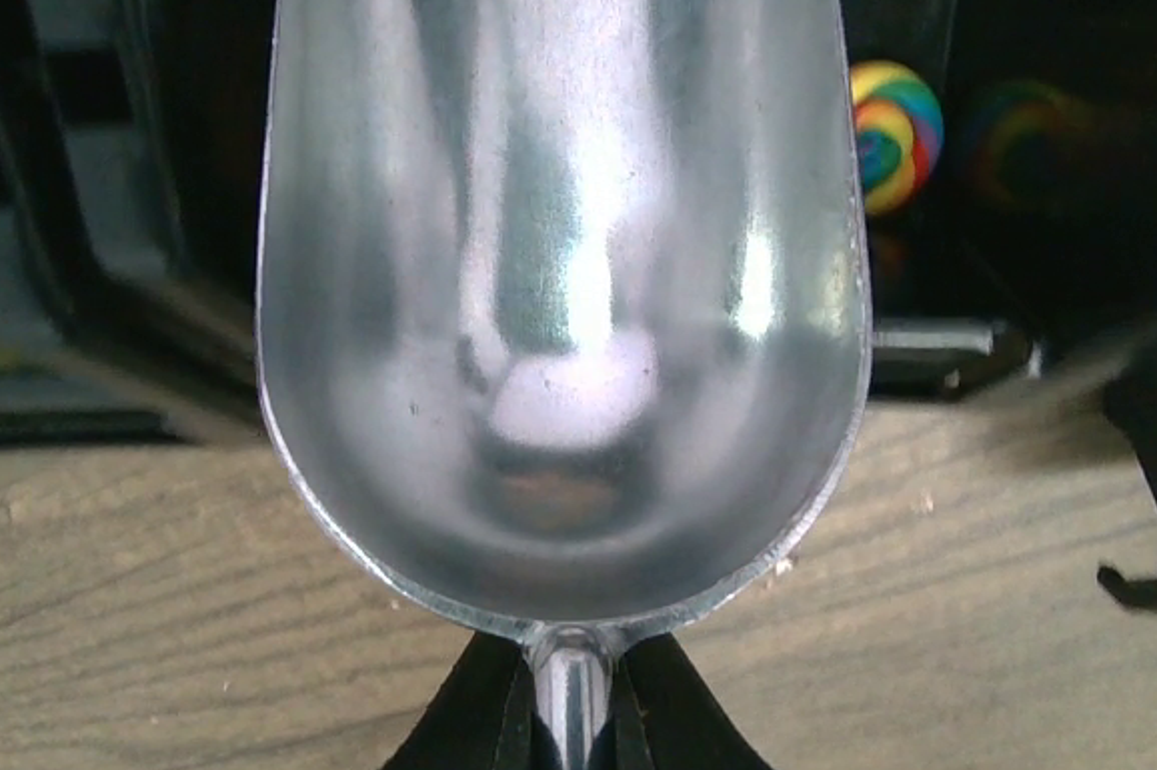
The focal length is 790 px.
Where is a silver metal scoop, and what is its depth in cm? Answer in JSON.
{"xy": [563, 271], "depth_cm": 9.5}
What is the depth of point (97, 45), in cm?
6.7
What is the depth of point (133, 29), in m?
0.07
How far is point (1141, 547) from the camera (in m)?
0.17
